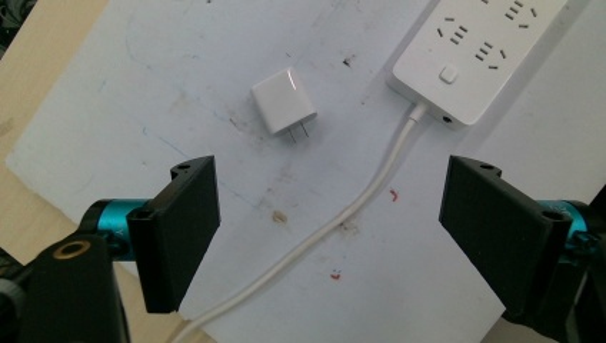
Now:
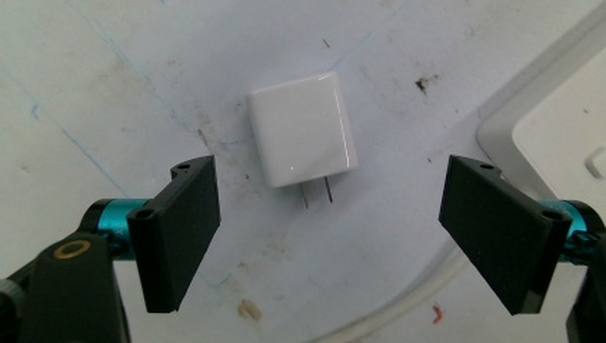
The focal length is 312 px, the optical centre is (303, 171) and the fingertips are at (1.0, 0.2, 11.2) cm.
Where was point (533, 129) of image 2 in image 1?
[404, 66]
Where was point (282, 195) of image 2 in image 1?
[281, 142]
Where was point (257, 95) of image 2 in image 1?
[255, 88]
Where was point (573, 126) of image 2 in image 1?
[426, 59]
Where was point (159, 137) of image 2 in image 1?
[209, 129]
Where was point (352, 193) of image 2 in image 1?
[321, 133]
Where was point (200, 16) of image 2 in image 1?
[219, 59]
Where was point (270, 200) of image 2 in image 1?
[276, 148]
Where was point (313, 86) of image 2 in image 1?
[282, 76]
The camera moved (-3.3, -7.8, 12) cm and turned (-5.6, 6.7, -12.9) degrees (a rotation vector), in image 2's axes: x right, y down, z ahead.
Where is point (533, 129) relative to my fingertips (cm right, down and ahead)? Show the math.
Match in image 1: (404, 66)
Lens distortion: small
Corrected for the turn = (404, 66) rotated by (5.6, -6.7, 12.9) degrees = (392, 57)
Parallax in x = 392 - 533 = -141 px
Pixels from centre = 392 - 303 = 89 px
Depth = (focal length · move right - pixels from centre · move ahead) / parallax = (312 · (-3.3) - 89 · 12) / (-141) = (-1029.6 - 1068) / (-141) = -2097.6 / (-141) = 14.9 cm
Right of the camera ≈ 11.2 cm
Down from the camera ≈ -2.0 cm
From the fingertips = (right, down, depth) - fingertips = (11.2, -2.0, 14.9) - (1.0, 0.2, 11.2) = (10.2, -2.2, 3.7) cm
Between the fingers? no
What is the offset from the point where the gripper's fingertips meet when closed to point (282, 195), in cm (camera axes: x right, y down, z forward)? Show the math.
Match in image 1: (281, 142)
Lens distortion: small
Corrected for the turn = (281, 142) rotated by (5.6, -6.7, 12.9) degrees = (254, 102)
Parallax in y = 102 - 195 = -93 px
Pixels from centre = 102 - 171 = -69 px
Depth = (focal length · move down - pixels from centre · move ahead) / parallax = (312 · (-7.8) - (-69) · 12) / (-93) = (-2433.6 - (-828)) / (-93) = -1605.6 / (-93) = 17.3 cm
Right of the camera = (x - centre x) · depth / focal length = (282 - 303) · 17.3 / 312 = -1.2 cm
Down from the camera = (y - centre y) · depth / focal length = (195 - 171) · 17.3 / 312 = 1.3 cm
From the fingertips = (right, down, depth) - fingertips = (-1.2, 1.3, 17.3) - (1.0, 0.2, 11.2) = (-2.2, 1.1, 6.1) cm
Between the fingers? no
